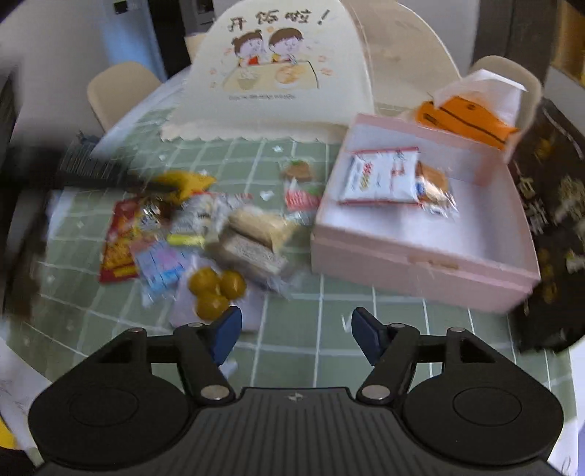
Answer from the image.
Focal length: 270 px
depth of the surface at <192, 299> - 24 centimeters
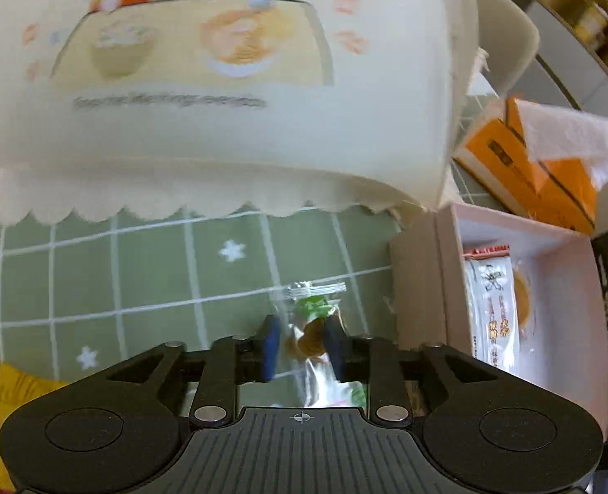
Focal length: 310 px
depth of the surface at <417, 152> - 18 centimeters
